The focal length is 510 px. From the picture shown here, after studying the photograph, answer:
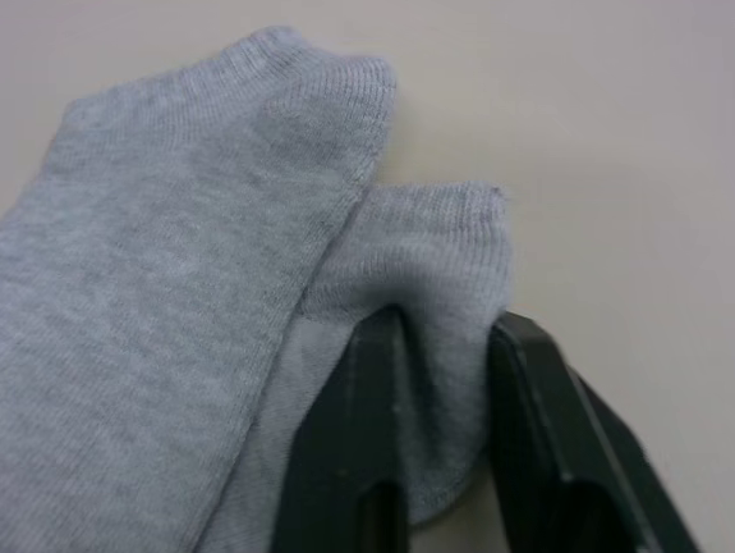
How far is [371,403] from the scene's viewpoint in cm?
6.3

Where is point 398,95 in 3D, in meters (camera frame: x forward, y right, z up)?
(0.120, 0.007, 0.043)

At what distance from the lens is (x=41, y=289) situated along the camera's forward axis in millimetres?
96

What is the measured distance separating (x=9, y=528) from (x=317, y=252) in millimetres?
64

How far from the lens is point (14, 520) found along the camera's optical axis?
72 millimetres

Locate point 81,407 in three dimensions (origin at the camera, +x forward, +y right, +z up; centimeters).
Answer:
(8.1, -4.6, -2.1)

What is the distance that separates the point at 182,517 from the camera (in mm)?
76

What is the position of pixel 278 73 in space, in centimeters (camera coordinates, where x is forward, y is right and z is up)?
(12.4, -2.2, 5.0)

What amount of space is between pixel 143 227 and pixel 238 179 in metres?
0.022

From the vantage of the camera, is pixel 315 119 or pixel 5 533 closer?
pixel 5 533

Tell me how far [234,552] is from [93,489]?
0.91 inches

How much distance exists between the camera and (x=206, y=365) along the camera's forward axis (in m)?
0.087

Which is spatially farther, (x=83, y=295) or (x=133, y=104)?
(x=133, y=104)

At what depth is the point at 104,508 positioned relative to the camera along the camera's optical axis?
0.073 meters

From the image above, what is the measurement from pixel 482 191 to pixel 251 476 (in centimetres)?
6.7

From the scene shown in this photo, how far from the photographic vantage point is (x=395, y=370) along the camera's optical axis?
0.221 ft

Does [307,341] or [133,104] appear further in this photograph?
[133,104]

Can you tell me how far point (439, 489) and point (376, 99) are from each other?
0.079m

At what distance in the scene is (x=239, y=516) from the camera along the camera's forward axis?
0.080m

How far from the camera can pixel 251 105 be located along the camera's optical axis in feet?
0.391

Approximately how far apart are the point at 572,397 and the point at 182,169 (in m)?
0.092
